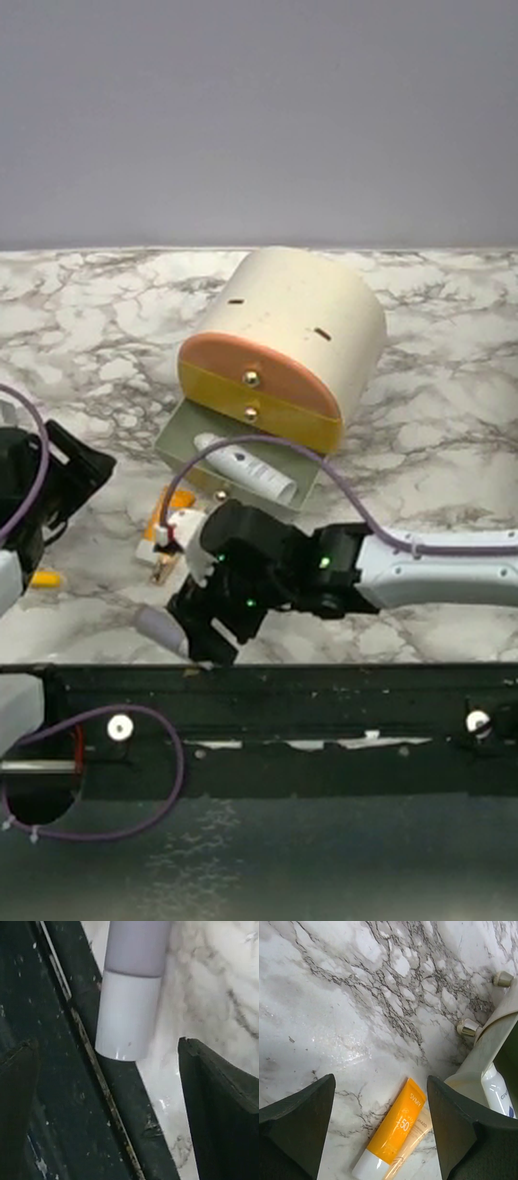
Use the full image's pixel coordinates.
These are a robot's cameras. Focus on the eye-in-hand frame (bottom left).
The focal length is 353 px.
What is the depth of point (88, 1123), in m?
0.231
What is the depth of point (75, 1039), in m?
0.227
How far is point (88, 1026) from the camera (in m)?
0.225
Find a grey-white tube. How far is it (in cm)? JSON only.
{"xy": [138, 936], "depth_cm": 18.1}
